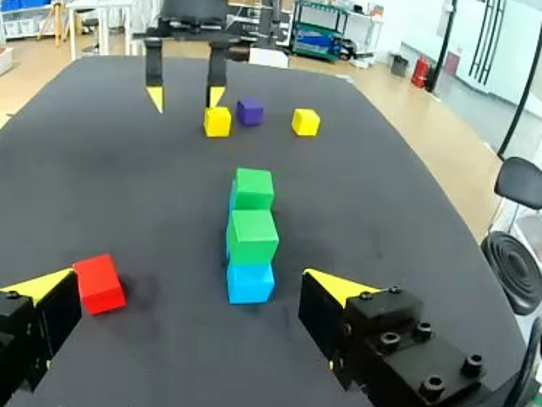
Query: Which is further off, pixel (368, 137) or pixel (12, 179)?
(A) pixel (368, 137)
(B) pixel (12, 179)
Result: A
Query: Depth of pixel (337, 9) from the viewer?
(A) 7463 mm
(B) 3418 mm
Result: B
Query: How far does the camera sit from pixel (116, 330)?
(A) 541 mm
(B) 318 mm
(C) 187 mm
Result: C
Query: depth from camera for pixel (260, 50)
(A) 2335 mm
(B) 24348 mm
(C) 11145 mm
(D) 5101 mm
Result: A
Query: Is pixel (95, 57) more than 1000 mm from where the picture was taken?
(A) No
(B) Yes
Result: A
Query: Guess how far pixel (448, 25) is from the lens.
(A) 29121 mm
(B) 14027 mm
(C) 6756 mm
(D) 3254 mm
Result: D
